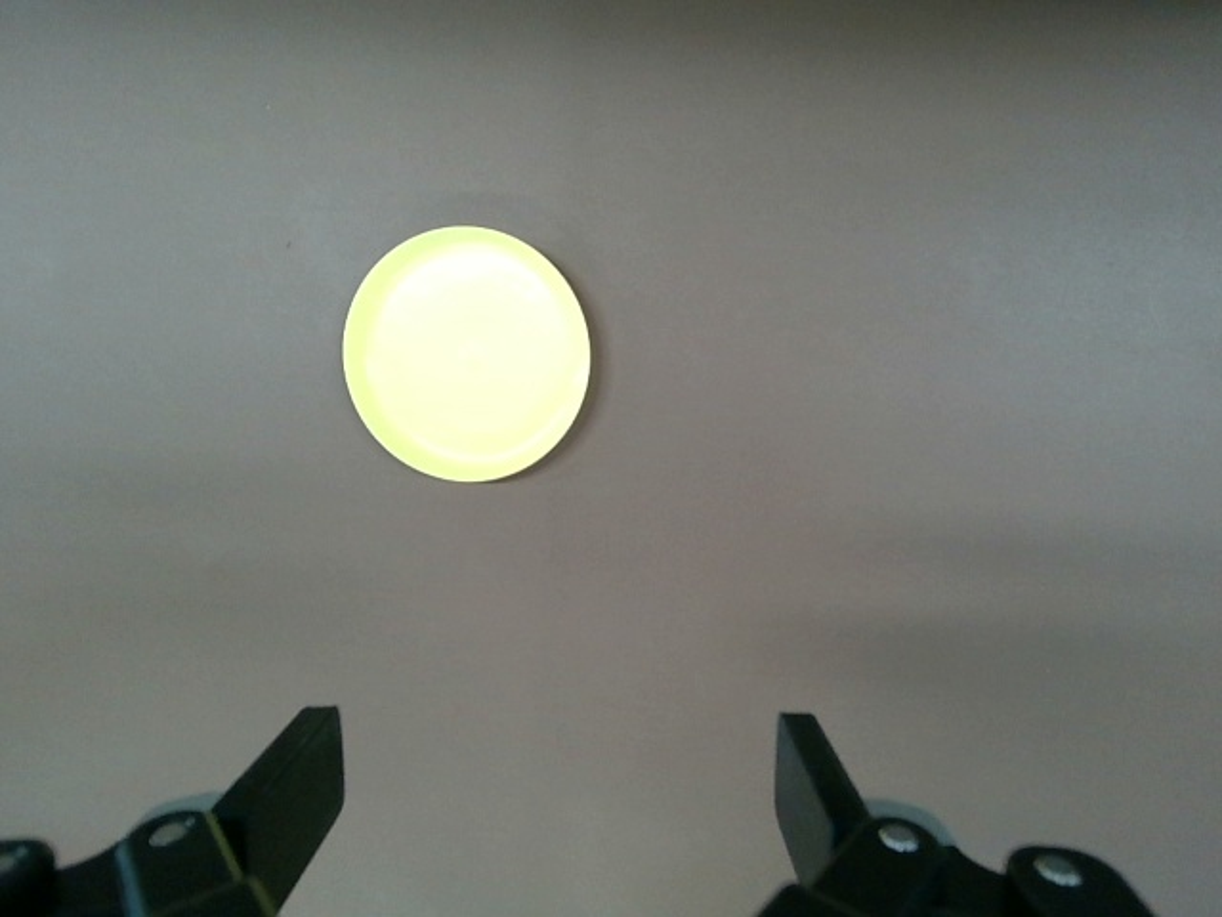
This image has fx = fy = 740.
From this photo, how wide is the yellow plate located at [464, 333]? around 18.7 cm
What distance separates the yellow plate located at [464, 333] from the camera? around 55.7 cm
